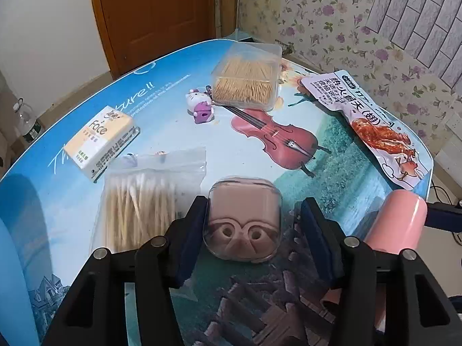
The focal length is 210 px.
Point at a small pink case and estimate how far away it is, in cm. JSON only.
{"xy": [242, 229], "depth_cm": 9.4}
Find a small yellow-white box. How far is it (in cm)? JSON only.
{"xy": [101, 139], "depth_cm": 13.1}
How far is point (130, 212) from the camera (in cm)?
10.6
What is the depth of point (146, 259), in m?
0.061
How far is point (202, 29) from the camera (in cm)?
145.2
